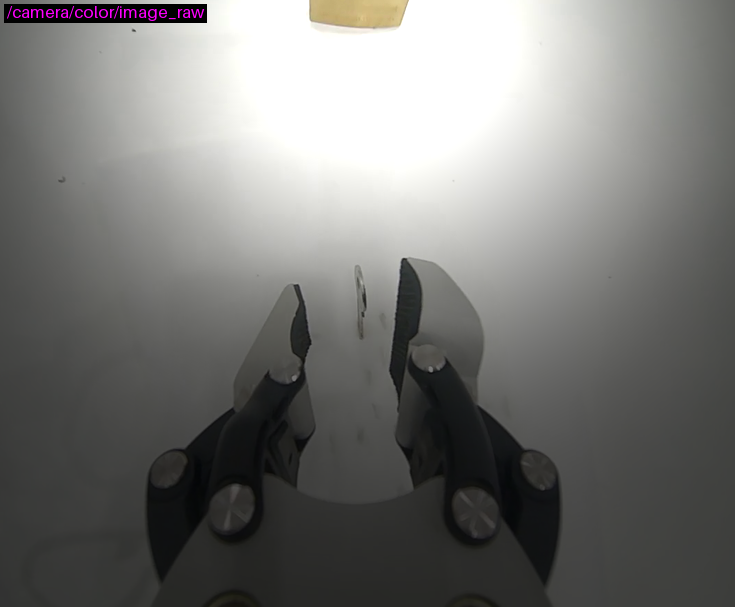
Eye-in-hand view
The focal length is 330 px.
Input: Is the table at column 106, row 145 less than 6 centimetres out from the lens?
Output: No
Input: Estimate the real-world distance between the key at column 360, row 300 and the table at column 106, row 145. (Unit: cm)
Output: Looks like 13.7 centimetres.
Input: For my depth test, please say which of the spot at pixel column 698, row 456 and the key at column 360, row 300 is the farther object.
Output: Looks like the spot at pixel column 698, row 456.
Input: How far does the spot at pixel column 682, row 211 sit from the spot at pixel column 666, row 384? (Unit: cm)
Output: Straight line: 9.7 centimetres.
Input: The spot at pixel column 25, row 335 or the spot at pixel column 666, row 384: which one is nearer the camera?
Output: The spot at pixel column 25, row 335, I think.
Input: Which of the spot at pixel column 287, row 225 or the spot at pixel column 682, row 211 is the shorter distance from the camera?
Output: Closer: the spot at pixel column 287, row 225
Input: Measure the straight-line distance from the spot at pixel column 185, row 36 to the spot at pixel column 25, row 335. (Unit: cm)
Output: I'd say 15.8 centimetres.
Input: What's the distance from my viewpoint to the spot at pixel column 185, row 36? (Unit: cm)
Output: 13.6 centimetres.
